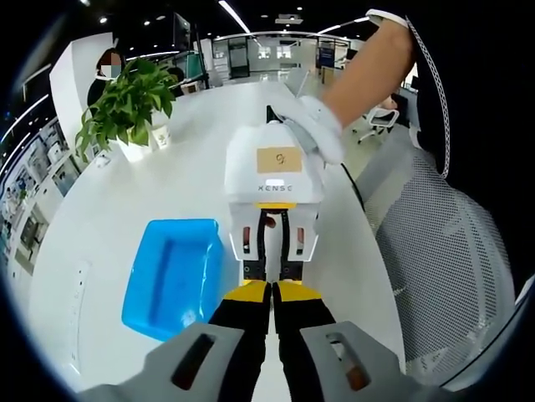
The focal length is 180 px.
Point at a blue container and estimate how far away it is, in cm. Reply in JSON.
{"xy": [173, 284], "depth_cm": 21.0}
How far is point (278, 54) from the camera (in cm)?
414.6
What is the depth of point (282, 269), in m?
0.168
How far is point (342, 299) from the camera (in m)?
0.192
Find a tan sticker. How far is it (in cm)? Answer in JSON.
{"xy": [282, 159], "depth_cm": 9.5}
